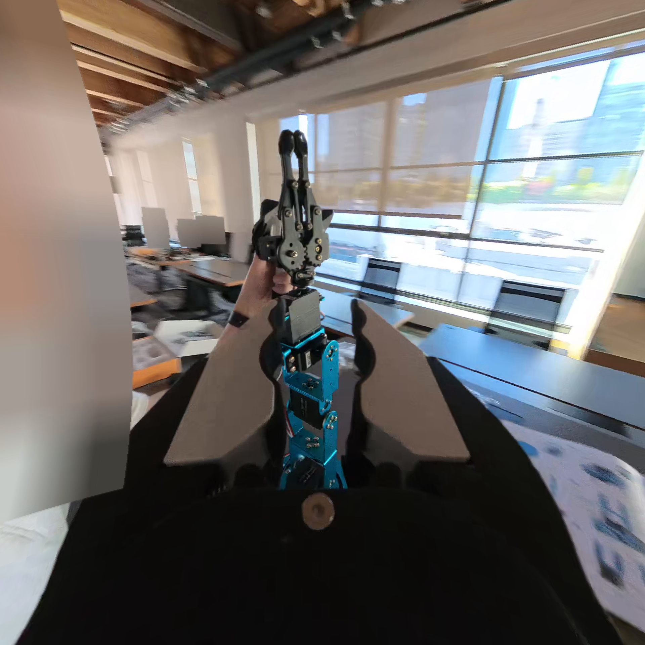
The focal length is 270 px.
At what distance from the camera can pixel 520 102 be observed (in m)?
2.598

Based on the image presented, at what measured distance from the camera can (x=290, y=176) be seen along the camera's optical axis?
0.662ft

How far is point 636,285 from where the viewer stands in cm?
230.8

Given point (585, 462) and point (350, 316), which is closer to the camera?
point (585, 462)

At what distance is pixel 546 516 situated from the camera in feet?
0.173

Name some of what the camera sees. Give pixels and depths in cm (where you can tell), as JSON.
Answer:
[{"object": "open box", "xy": [181, 335]}, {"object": "printed sheet", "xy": [575, 488], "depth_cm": 43.3}]

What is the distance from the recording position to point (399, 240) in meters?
3.767

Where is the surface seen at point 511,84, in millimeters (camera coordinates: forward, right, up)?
(2597, 1817, 2287)

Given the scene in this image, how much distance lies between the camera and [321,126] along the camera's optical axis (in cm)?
394.2

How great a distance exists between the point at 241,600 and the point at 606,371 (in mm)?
2238

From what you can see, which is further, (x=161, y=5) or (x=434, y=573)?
(x=161, y=5)

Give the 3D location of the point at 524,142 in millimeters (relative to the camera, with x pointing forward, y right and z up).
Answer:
(2677, 2002, 1776)

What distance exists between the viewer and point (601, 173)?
2.429 metres

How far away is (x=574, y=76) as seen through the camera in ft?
7.685

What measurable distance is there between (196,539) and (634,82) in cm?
382.4

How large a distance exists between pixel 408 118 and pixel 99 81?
5206 millimetres

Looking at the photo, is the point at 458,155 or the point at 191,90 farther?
the point at 191,90

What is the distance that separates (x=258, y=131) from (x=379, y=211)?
2588 millimetres
